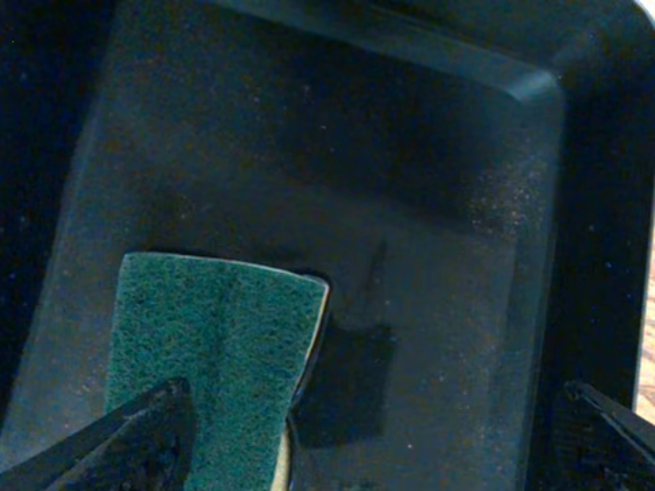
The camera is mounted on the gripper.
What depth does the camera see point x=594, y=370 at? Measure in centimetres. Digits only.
14.0

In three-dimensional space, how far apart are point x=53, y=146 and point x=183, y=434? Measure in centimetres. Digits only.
9.3

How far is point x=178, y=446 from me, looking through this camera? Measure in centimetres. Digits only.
9.8

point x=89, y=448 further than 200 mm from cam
nope

